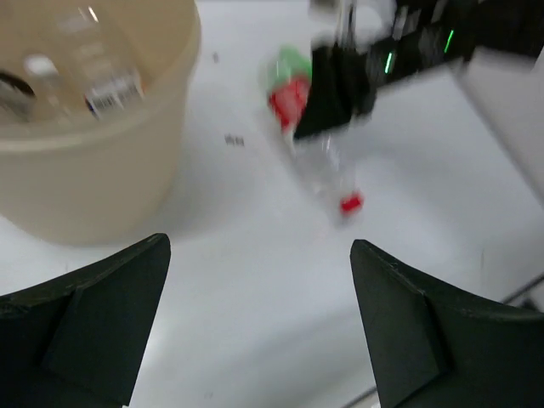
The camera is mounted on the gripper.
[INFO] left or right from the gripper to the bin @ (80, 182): Left.
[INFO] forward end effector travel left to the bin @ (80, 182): 9.3 centimetres.
